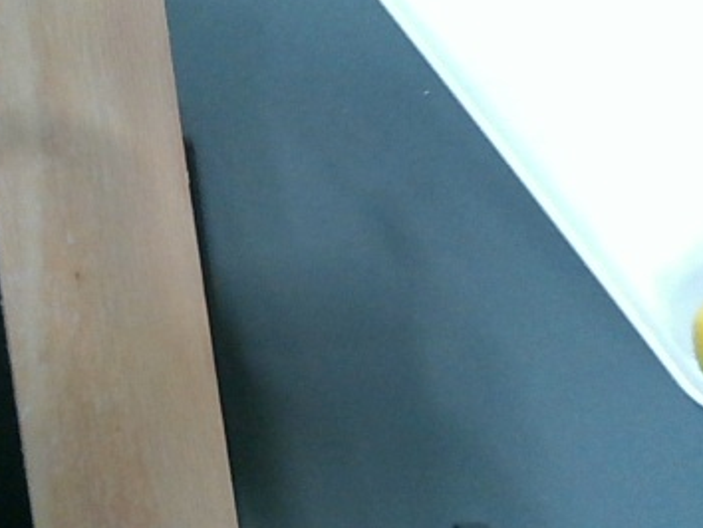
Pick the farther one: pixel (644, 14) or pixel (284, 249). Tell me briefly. In this photo, of pixel (644, 14) and pixel (284, 249), the more distant one is pixel (284, 249).
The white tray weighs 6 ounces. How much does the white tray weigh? The white tray weighs 6 ounces.
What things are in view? A wooden board, a dark grey surface, a white tray and part of a yellow object are in view.
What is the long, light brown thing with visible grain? It is a piece of wood, like a plank or board.
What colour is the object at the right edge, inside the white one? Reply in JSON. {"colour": "yellow"}
